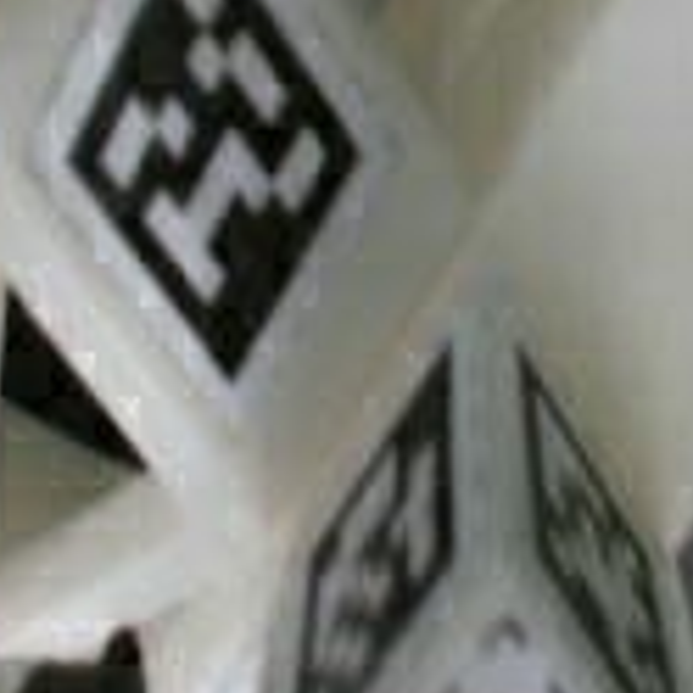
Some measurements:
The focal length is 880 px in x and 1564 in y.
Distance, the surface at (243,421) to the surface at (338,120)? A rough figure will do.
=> 0.02 meters.
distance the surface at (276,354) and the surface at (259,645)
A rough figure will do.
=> 0.02 meters.
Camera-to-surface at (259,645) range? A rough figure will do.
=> 0.09 meters.
